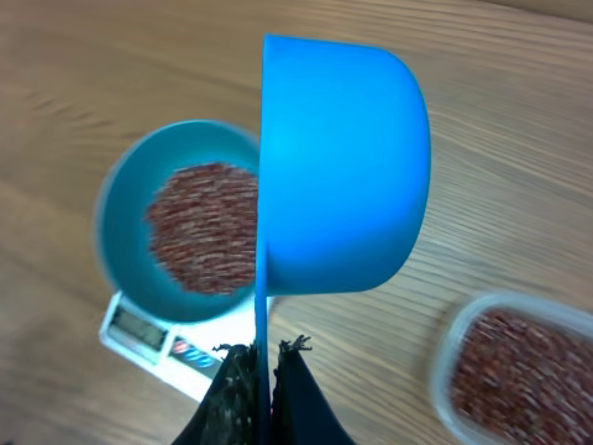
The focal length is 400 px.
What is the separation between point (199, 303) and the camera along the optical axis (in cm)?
35.3

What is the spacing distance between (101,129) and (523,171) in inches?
17.96

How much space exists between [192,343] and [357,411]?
0.167m

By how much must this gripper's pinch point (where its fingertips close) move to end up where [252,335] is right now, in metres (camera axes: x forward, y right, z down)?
(0.278, -0.036, 0.071)

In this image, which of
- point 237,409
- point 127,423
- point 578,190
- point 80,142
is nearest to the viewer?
point 237,409

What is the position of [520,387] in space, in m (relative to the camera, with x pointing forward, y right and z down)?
(0.328, 0.179, 0.132)

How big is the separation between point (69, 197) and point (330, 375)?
0.355 metres

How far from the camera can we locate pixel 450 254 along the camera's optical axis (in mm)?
377

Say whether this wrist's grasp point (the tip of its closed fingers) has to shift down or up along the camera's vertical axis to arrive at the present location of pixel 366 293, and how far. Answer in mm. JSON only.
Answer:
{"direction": "down", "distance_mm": 33}

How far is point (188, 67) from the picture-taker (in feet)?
1.515

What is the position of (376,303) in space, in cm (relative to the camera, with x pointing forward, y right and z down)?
(38.1, 7.4, 7.6)

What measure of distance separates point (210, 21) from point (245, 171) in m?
0.221

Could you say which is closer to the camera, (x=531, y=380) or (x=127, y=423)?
(x=531, y=380)

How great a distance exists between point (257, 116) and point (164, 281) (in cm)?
20.0

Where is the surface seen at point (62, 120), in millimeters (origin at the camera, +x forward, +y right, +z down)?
(480, -291, -127)

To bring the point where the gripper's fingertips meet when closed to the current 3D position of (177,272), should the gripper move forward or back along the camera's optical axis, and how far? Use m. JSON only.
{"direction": "forward", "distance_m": 0.274}

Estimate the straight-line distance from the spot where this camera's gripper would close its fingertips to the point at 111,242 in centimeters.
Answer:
29.0

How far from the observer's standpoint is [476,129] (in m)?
0.393

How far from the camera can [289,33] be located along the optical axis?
0.446 metres

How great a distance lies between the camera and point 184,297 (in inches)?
14.14

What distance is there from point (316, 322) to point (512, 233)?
0.196 metres

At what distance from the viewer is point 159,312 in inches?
12.57

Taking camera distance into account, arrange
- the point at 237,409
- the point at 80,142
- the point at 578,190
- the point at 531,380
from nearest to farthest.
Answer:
the point at 237,409
the point at 531,380
the point at 578,190
the point at 80,142

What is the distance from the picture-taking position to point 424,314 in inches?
14.65

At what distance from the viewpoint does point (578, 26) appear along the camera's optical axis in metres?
0.393

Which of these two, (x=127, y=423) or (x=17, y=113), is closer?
(x=127, y=423)
